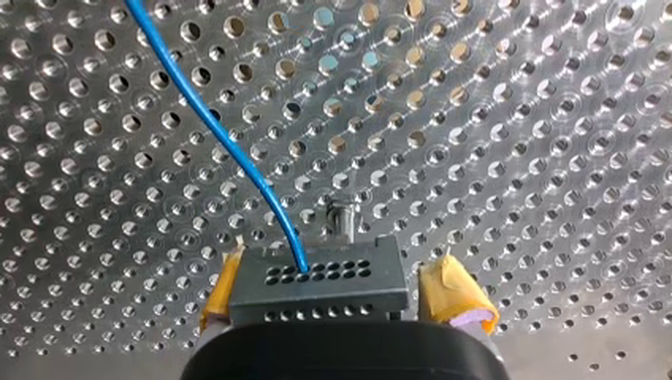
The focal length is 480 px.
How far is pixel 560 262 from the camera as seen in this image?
276 mm

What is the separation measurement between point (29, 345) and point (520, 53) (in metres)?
0.346

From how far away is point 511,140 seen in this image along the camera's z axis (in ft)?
0.780

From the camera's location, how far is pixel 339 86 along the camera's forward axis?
0.742 feet

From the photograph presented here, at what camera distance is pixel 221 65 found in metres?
0.223

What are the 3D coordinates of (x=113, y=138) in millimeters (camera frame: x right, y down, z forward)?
(-113, -33, 242)

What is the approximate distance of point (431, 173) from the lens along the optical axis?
0.812 feet

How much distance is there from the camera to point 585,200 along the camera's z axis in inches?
9.99

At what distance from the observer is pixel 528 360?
0.314 metres

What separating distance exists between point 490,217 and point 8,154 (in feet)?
0.841

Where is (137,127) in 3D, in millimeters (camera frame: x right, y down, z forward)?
(-101, -38, 242)

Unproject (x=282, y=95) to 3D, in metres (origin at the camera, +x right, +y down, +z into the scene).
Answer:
(-0.026, -0.052, 0.229)

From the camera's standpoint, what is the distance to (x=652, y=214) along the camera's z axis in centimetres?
25.7

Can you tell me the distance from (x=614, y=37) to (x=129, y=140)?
234 mm

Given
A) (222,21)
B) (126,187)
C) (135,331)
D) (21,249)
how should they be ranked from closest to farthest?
(222,21) → (126,187) → (21,249) → (135,331)

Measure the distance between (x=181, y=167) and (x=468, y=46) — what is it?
15.3cm

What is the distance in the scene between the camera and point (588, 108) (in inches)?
9.01

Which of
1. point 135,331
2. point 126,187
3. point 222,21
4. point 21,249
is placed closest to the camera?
point 222,21

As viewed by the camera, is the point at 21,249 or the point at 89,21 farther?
the point at 21,249

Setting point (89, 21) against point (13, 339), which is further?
point (13, 339)

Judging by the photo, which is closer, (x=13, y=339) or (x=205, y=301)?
(x=205, y=301)

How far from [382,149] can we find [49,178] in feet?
0.579

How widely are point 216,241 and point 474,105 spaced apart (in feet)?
0.516
